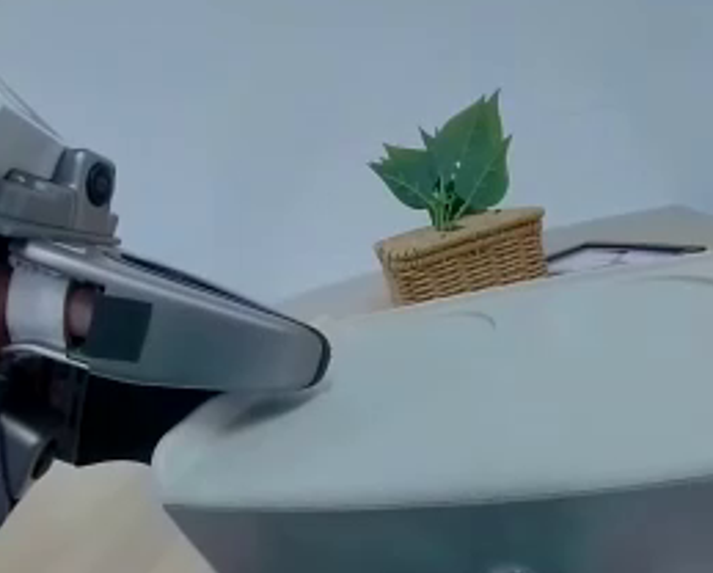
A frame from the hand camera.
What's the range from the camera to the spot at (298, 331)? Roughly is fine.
6 inches
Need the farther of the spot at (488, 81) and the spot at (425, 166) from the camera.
The spot at (488, 81)
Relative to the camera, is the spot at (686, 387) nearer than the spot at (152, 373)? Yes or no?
Yes
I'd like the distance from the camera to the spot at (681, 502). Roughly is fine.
2 inches
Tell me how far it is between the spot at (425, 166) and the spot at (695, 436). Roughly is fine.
18 inches
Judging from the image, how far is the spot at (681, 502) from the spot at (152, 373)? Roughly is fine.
6 inches
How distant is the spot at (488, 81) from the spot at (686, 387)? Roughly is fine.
35 inches
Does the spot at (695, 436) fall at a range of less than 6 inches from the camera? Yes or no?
Yes
